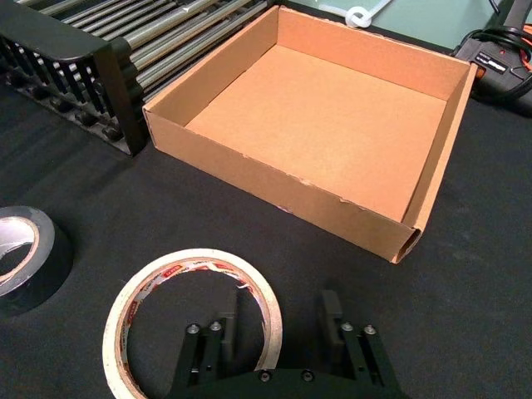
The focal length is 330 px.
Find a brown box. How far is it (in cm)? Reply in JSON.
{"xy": [322, 116], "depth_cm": 28.8}
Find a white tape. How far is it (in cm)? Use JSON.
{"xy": [165, 268], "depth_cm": 19.1}
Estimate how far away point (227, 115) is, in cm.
28.6
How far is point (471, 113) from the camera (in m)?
0.30
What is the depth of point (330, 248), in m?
0.21
